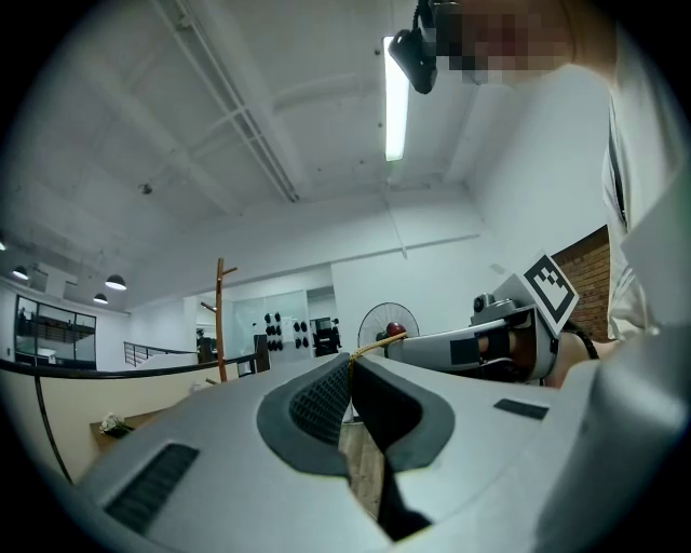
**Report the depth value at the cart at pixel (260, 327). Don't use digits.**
Not in view.

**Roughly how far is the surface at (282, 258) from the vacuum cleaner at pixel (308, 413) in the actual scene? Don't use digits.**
Not visible.

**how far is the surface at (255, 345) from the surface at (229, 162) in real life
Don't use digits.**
Two hundred seventy-four centimetres.

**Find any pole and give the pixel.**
(219, 324)

